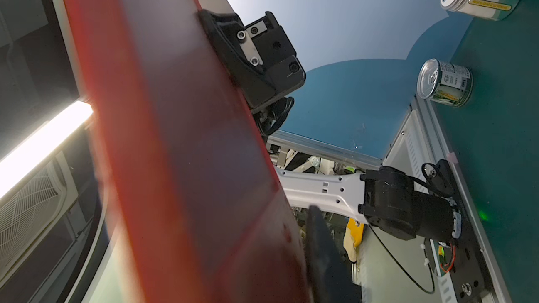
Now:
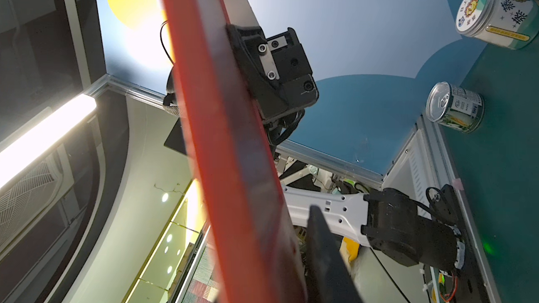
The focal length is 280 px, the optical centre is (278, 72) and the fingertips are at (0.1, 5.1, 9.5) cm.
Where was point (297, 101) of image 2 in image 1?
[284, 84]
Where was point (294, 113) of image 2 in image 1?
[283, 100]
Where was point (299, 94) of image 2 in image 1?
[286, 76]
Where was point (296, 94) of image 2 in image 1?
[282, 77]
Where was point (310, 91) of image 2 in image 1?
[296, 72]
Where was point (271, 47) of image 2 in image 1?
[250, 33]
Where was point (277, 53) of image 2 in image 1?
[258, 39]
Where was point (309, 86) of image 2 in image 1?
[295, 67]
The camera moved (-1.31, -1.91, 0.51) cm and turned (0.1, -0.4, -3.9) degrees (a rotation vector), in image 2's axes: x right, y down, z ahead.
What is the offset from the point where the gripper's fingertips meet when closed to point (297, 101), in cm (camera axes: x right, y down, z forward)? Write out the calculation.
Same point in image 1: (284, 84)
Lens distortion: small, but non-square pixels can throw off triangulation
Depth ≈ 18.9 cm
Right of the camera ≈ 1.3 cm
Down from the camera ≈ 1.8 cm
From the fingertips = (right, down, depth) - fingertips = (1.3, 1.8, 18.9) - (0.1, 5.1, 9.5) = (1.2, -3.3, 9.4) cm
Between the fingers? no
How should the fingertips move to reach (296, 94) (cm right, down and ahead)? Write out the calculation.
Same point in image 1: (282, 77)
Lens distortion: small, but non-square pixels can throw off triangulation
Depth ≈ 19.0 cm
Right of the camera = (x - centre x) × depth / focal length = (296 - 278) × 19.0 / 280 = 1.2 cm
Down from the camera = (y - centre y) × depth / focal length = (94 - 72) × 19.0 / 280 = 1.5 cm
From the fingertips = (right, down, depth) - fingertips = (1.2, 1.5, 19.0) - (0.1, 5.1, 9.5) = (1.1, -3.6, 9.5) cm
Between the fingers? no
